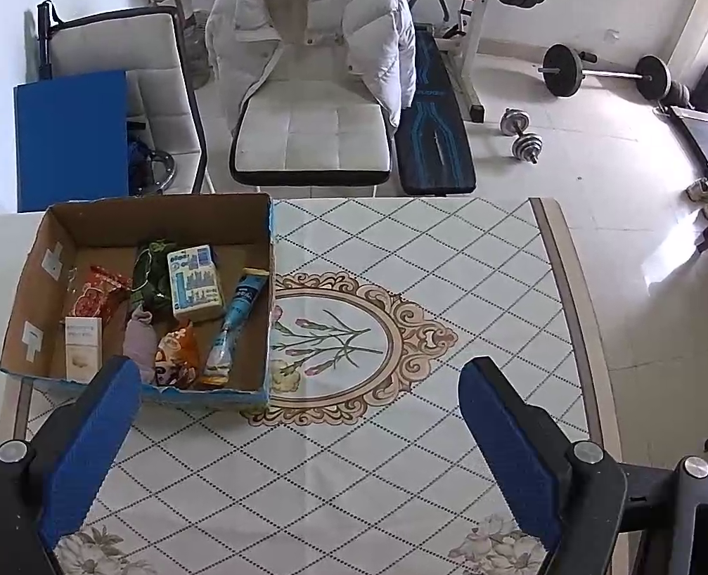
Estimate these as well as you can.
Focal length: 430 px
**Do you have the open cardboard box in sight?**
Yep.

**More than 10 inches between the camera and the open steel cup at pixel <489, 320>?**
Open steel cup not visible.

